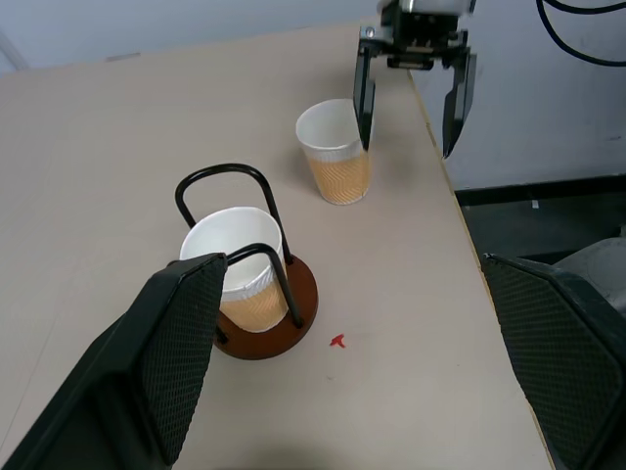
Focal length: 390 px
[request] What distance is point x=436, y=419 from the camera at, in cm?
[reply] 27.1
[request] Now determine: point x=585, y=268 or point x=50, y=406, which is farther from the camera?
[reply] point x=585, y=268
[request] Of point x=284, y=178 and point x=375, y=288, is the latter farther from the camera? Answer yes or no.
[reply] No
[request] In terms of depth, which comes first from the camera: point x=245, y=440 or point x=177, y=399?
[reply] point x=177, y=399
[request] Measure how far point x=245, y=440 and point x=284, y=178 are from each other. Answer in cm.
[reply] 26.2
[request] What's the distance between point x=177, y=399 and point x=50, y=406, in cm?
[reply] 2.2
